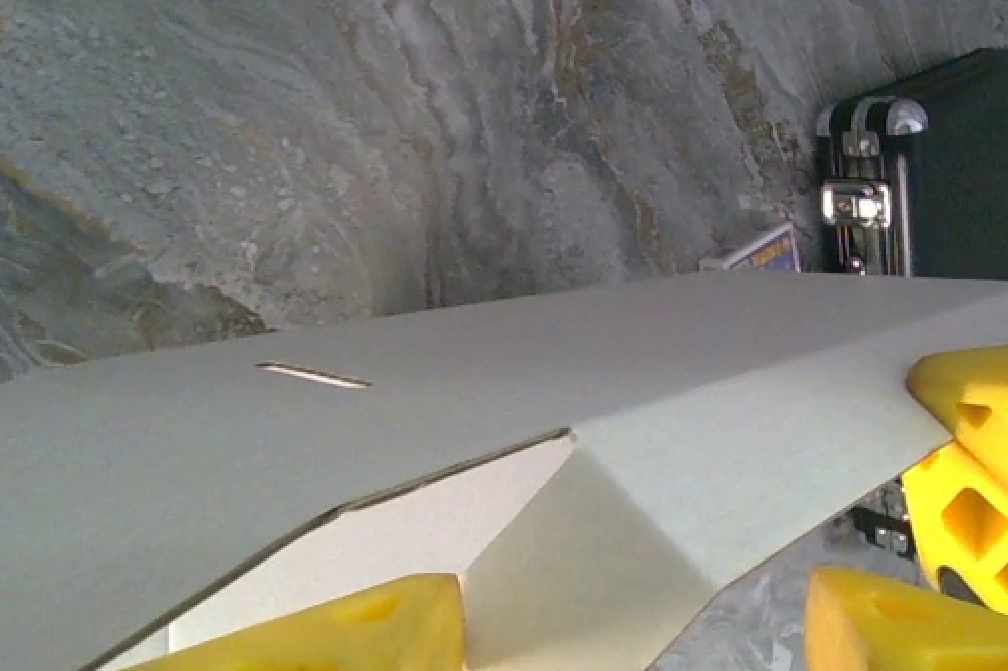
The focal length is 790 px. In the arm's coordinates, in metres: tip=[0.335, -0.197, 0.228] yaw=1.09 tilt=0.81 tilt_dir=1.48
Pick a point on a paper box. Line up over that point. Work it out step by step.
Paper box: at (631, 477)
Going straight down, the gripper lands at: (631, 613)
Gap right in the image ≈ 0.009 m
Gap up in the image ≈ 0.013 m
Image right, in the arm's axes = (cos(yaw), sin(yaw)) = (cos(1.09), sin(1.09)) = (0.462, 0.887)
Image up, in the arm's axes = (-sin(yaw), cos(yaw)) = (-0.887, 0.462)
Move = gap right × image right + gap up × image up = 0.009 × (0.462, 0.887) + 0.013 × (-0.887, 0.462) = (-0.007, 0.014) m
Target = tip + move = (0.335, -0.197) + (-0.007, 0.014) = (0.328, -0.183) m
Distance to move = √((-0.007)² + 0.014²) = 0.016 m
Lined up before the move (within 0.02 m)? 0.016 < 0.02, so yes
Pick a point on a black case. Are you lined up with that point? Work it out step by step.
Black case: at (964, 157)
Going straight down, the gripper lands at: (631, 613)
Gap right in the image ≈ 0.394 m
Gap up in the image ≈ 0.064 m
Image right, in the arm's axes = (cos(yaw), sin(yaw)) = (cos(1.09), sin(1.09)) = (0.462, 0.887)
Image up, in the arm's axes = (-sin(yaw), cos(yaw)) = (-0.887, 0.462)
Move = gap right × image right + gap up × image up = 0.394 × (0.462, 0.887) + 0.064 × (-0.887, 0.462) = (0.125, 0.379) m
Target = tip + move = (0.335, -0.197) + (0.125, 0.379) = (0.460, 0.182) m
Distance to move = √(0.125² + 0.379²) = 0.399 m
Lined up (within 0.02 m)? 0.399 ≥ 0.02, so no
